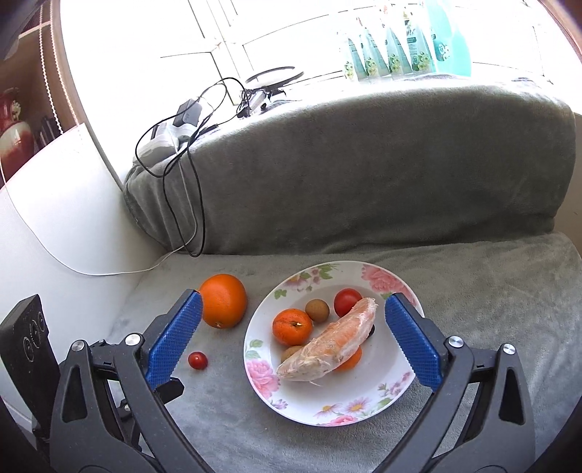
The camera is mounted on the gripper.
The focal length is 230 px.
Prompt: Tell me if the mandarin would slide into a 0.03 m opening without touching the sides.
Response: Nope

Prompt: For the plate and the mandarin, which is farther from the camera?
Response: mandarin

Prompt: Depth reading at the peeled citrus segment in m?
Response: 0.151

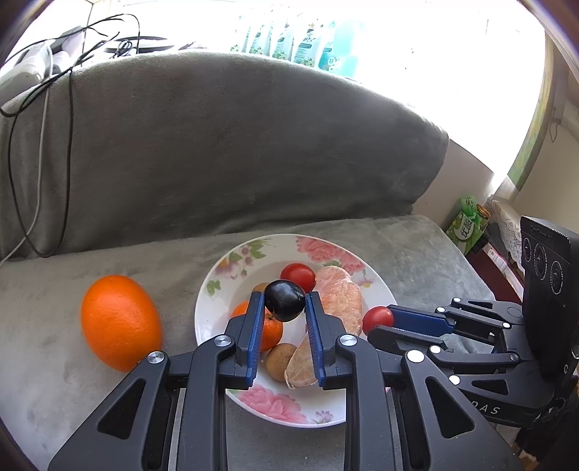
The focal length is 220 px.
Prompt: Tell me if the dark plum would slide into a 0.032 m opening without touching the sides.
Response: Yep

Prompt: Depth reading at the dark plum in m?
Response: 0.114

